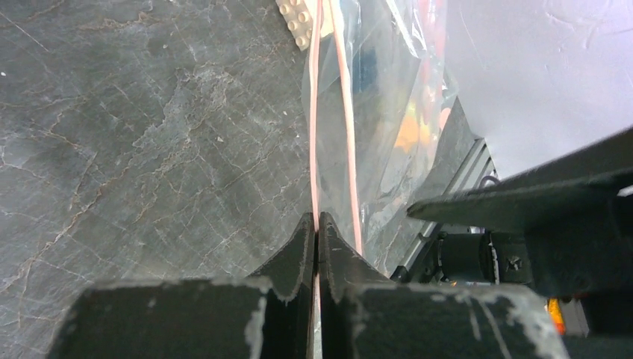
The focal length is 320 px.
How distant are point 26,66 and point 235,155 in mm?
130

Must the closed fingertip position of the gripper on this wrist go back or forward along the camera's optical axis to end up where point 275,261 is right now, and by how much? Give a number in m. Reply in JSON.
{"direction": "back", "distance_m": 0.058}

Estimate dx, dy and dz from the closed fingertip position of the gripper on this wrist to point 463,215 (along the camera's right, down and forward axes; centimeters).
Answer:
(7.7, -0.1, 2.0)

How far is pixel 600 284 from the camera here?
0.15m

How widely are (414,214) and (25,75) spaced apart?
0.22 m

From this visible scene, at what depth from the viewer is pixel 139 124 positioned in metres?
0.21

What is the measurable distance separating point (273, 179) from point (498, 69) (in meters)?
0.48

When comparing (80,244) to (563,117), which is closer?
(80,244)

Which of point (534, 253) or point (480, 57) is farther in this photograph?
point (480, 57)

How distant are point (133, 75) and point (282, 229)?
15.7 centimetres

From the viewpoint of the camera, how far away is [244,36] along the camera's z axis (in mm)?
277

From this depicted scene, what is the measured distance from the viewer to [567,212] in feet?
0.53

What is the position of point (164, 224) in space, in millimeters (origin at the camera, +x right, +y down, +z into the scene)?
(-103, 29, 212)

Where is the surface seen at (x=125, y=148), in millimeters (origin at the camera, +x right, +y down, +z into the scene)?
(-124, -20, 202)

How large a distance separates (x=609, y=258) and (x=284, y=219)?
21.1 centimetres

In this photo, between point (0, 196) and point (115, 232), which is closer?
point (0, 196)

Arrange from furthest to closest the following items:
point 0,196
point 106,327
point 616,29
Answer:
point 616,29 → point 0,196 → point 106,327

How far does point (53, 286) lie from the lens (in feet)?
0.56

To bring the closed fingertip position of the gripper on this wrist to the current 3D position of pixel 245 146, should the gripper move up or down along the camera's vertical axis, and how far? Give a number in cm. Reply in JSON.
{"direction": "up", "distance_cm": 4.6}

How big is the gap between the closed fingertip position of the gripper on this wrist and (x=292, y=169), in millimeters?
148

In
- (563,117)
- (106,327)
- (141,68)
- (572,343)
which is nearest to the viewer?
(106,327)

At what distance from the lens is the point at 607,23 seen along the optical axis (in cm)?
45.1

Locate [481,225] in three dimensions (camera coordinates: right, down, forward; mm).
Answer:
(89, 25, 179)

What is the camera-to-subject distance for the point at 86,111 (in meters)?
0.19

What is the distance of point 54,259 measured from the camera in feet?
0.56

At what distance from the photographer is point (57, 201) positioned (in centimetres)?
17.6

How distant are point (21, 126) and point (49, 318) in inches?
4.04
